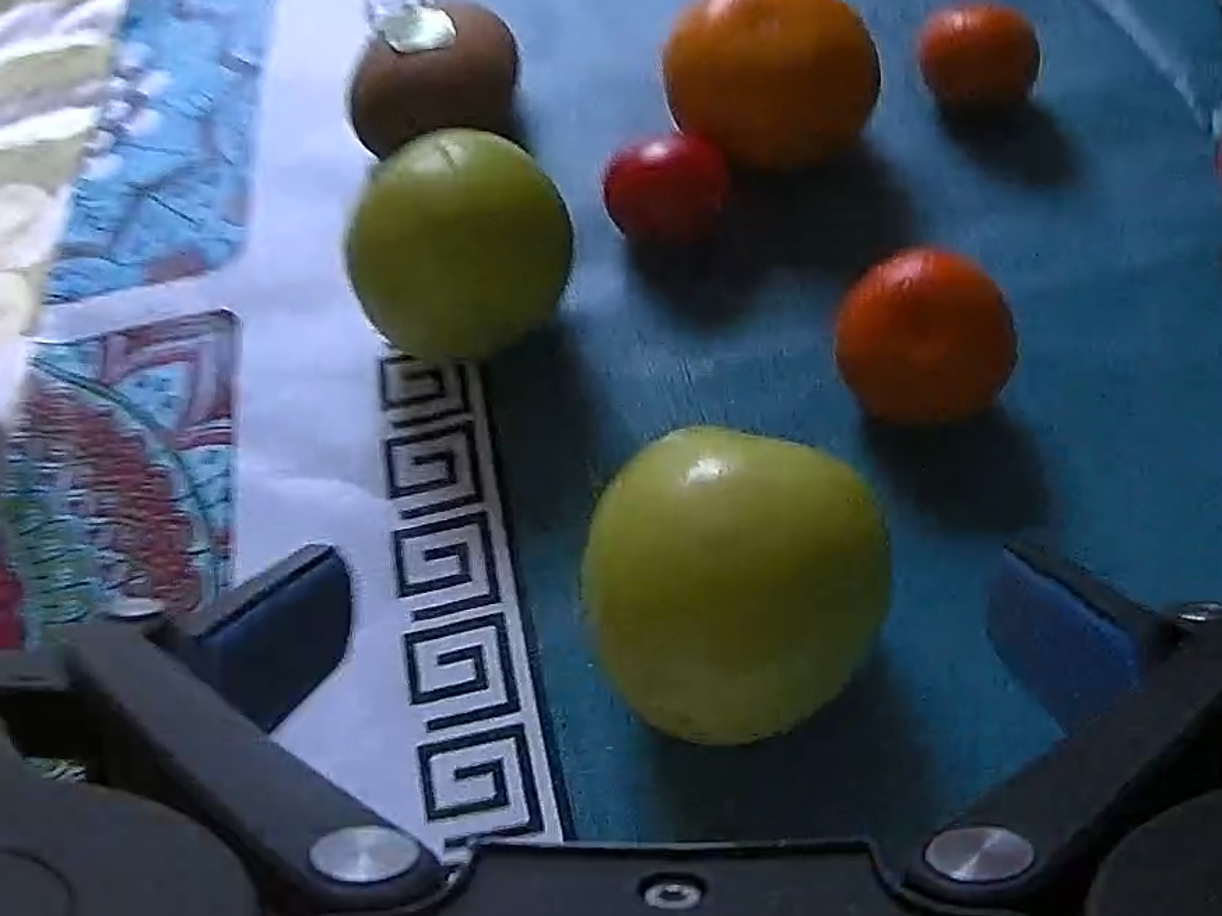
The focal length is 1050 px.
If the orange at column 772, row 65 were perfectly sharp in this shot, would any blur on the green apple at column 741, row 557 come from it being in front of the focus or behind the focus?
Answer: in front of the focus
If an ultrasonic sensor beside the lens pinged both, which echo would return first: the orange at column 772, row 65 or the green apple?
Answer: the green apple
